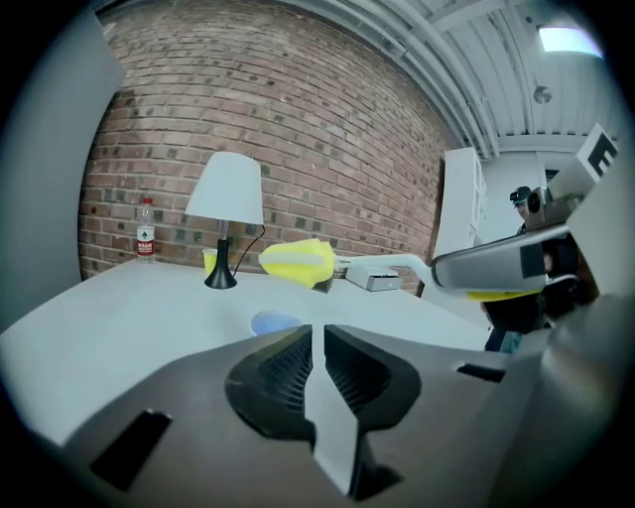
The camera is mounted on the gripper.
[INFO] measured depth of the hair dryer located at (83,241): not in view
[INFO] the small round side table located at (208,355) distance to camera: no small round side table in view
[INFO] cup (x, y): (209,260)
